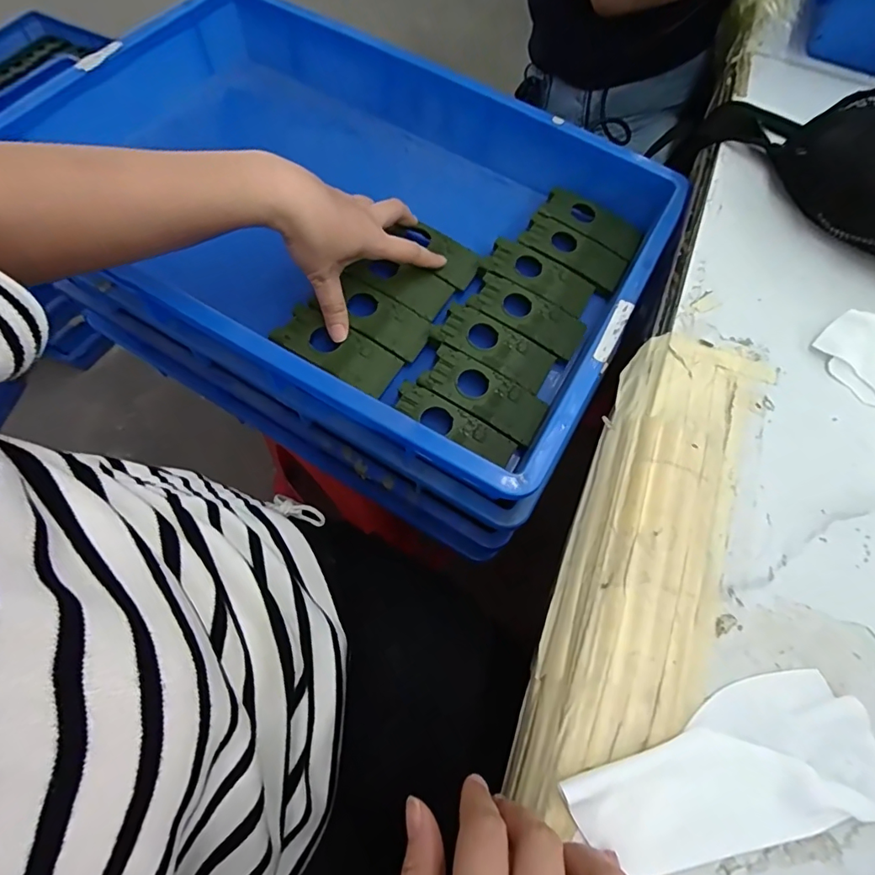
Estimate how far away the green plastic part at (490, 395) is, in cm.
40.8
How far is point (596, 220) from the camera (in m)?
0.497
